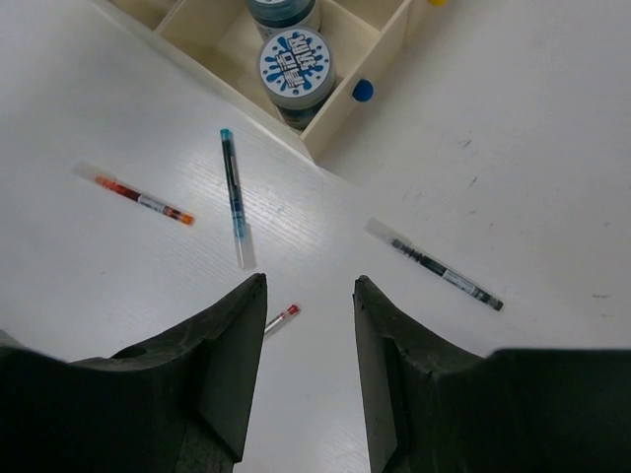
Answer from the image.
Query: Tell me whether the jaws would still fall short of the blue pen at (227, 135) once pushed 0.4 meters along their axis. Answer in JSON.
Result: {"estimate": false}
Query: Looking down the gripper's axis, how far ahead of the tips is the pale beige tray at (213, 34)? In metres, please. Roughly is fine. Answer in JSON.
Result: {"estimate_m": 0.32}
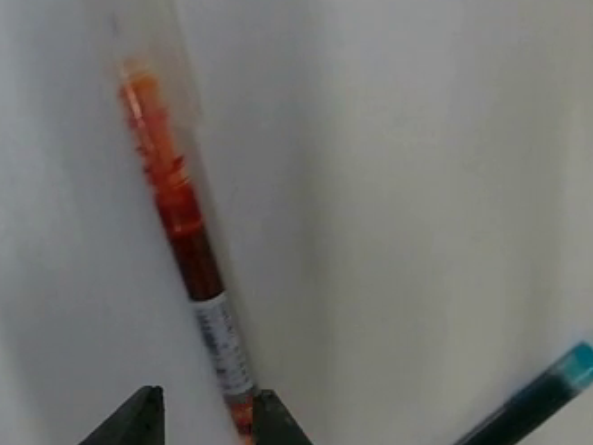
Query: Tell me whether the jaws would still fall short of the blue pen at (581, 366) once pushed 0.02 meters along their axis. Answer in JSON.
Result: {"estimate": true}
